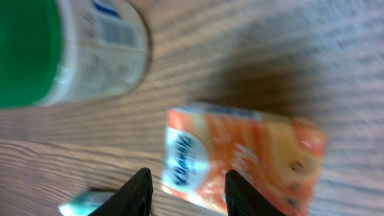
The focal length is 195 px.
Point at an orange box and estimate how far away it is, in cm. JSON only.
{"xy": [252, 156], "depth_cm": 9.0}
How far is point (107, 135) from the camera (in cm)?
16.6
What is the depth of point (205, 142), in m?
0.098
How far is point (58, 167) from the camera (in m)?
0.204
